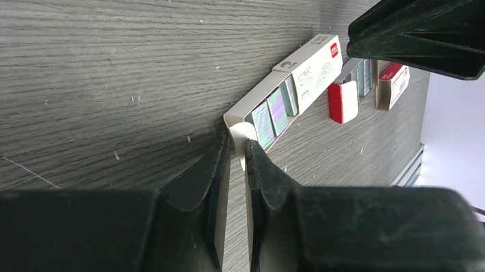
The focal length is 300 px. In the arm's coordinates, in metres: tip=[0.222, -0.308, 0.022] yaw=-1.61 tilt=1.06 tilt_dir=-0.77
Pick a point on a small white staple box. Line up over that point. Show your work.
Small white staple box: pixel (310, 67)
Spot straight below the gripper: (223, 142)
Error right in the picture ≈ 0.055 m
Error up in the picture ≈ 0.038 m
Picture right, in the arm's axes = (cos(yaw), sin(yaw)) = (cos(-1.61), sin(-1.61)) = (-0.039, -0.999)
Picture up, in the arm's axes = (-sin(yaw), cos(yaw)) = (0.999, -0.039)
Move = error right × picture right + error up × picture up = 0.055 × (-0.039, -0.999) + 0.038 × (0.999, -0.039) = (0.036, -0.056) m
New position = tip + move = (0.222, -0.308) + (0.036, -0.056) = (0.258, -0.364) m
Distance to move = √(0.036² + (-0.056)²) = 0.067 m
Lined up to begin with (within 0.02 m)? 0.067 ≥ 0.02, so no
